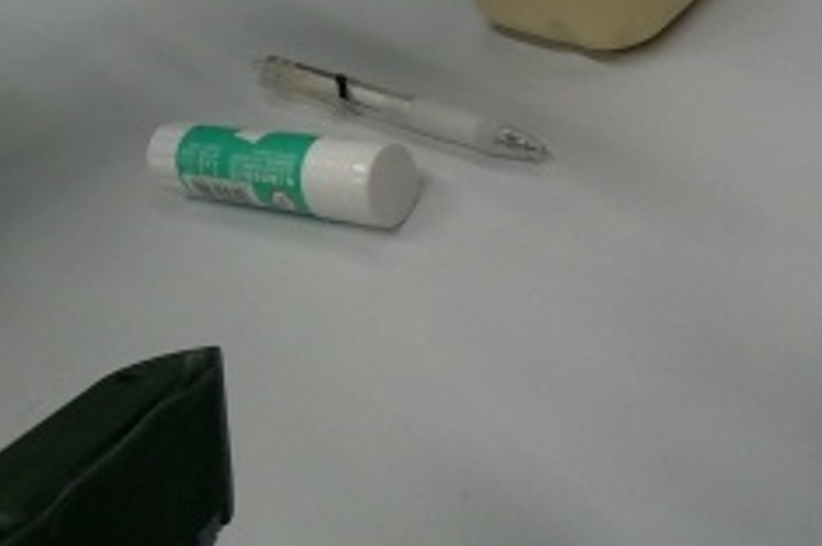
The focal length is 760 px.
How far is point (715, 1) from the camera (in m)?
0.267
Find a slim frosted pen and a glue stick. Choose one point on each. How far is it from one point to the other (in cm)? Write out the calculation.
Slim frosted pen: pixel (438, 120), depth ≈ 25.5 cm
Glue stick: pixel (316, 176), depth ≈ 23.0 cm
Difference across the image ≈ 4.2 cm
Depth difference = 25.5 - 23.0 = 2.5 cm
Straight-line distance = √(difference across the image² + depth difference²) = √(4.2² + 2.5²) = 4.9 cm
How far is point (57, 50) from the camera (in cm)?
38.8
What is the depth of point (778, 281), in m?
0.190
